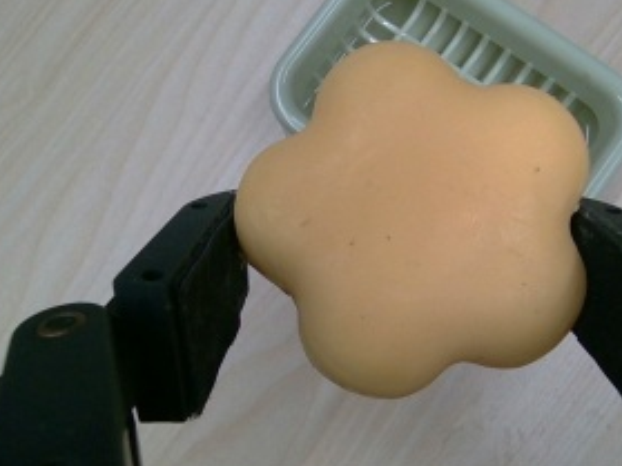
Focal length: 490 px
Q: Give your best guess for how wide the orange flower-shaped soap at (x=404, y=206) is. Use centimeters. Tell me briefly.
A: Width-wise, the orange flower-shaped soap at (x=404, y=206) comes in at 5.7 cm.
